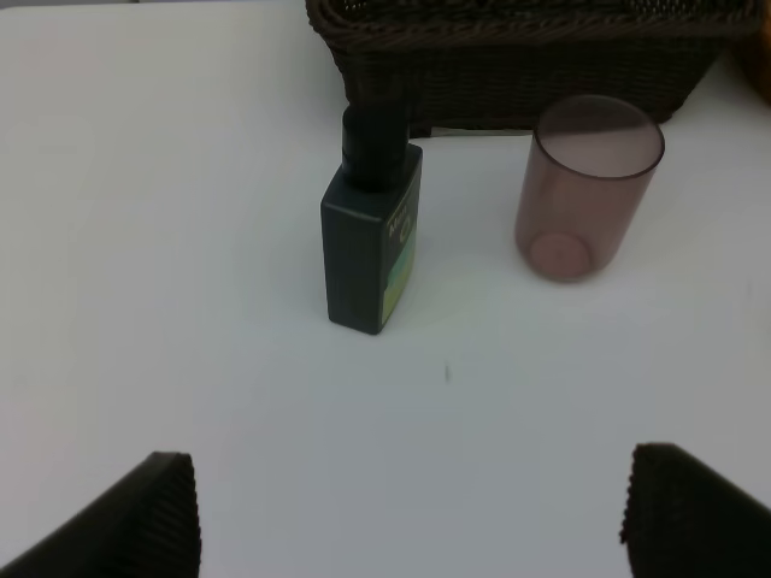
- For a viewer looking at a mirror reflection of this photo, which item sits on the left-hand side, the pump bottle @ (372, 246) or the cup?
= the cup
- Would a robot be mistaken if it reported that the cup appears left of the pump bottle @ (372, 246) in the camera image?
= yes
